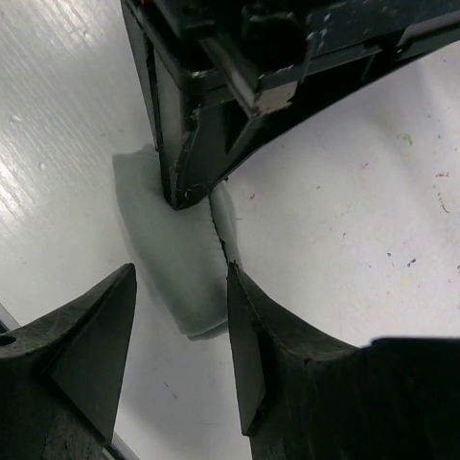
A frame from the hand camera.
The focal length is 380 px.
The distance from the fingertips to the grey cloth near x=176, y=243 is 1.7 centimetres.
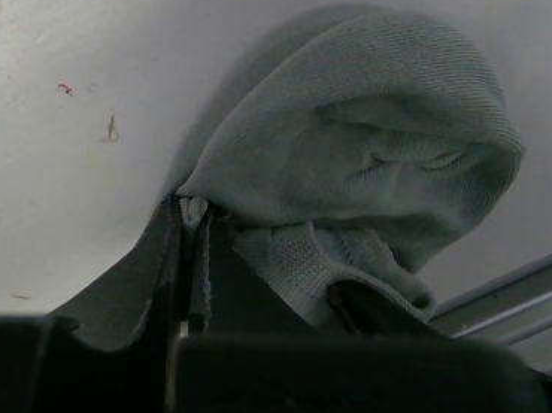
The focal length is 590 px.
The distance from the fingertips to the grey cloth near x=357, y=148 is 4.4 centimetres.
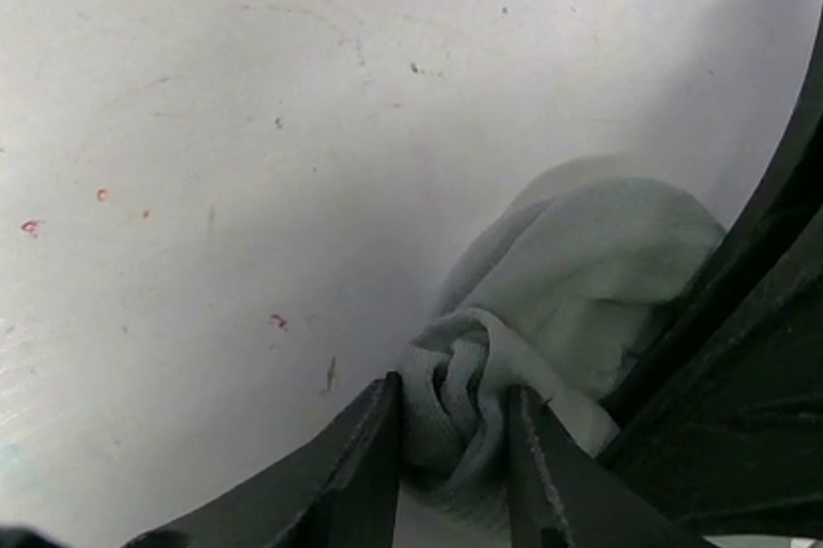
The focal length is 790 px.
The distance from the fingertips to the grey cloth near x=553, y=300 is 2.9 centimetres.
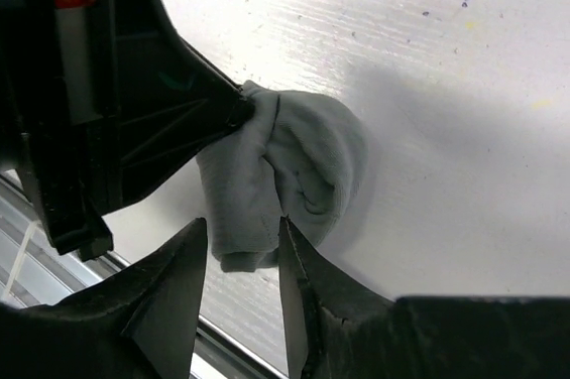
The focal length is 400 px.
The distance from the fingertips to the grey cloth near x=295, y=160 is 4.5 centimetres.
